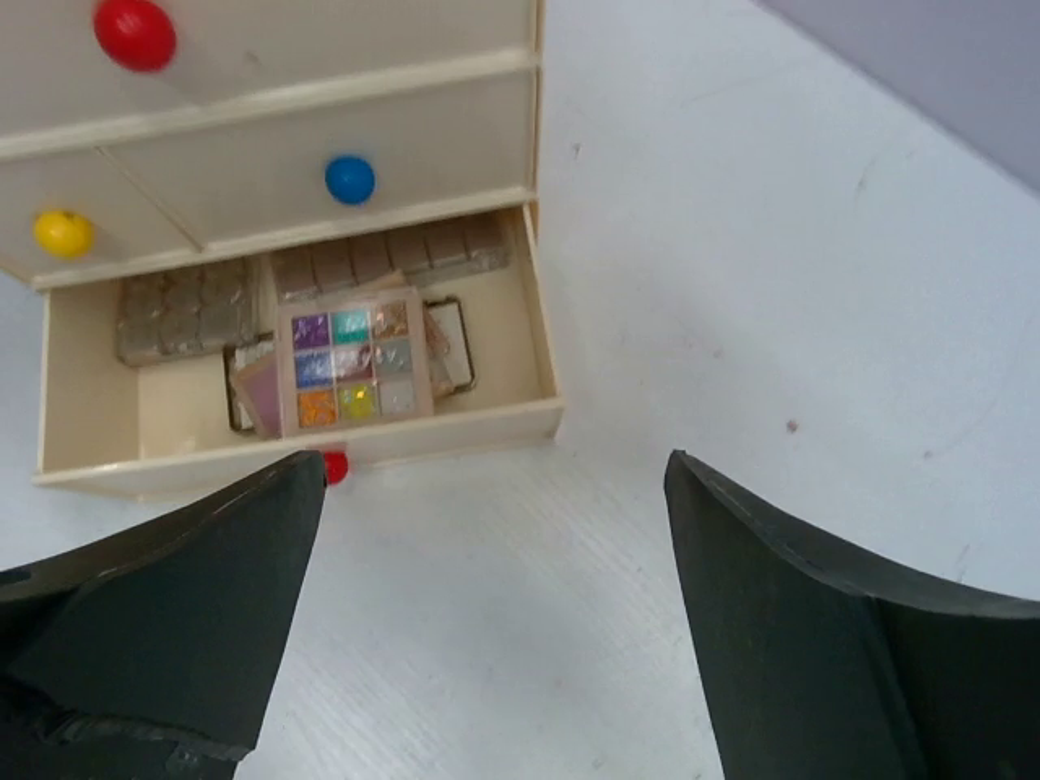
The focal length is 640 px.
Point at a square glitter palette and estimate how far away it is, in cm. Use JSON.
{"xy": [351, 350], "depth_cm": 30.9}
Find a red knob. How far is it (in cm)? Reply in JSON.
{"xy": [135, 31], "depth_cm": 16.5}
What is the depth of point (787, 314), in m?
0.356
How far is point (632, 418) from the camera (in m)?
0.342
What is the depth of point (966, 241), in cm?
36.7
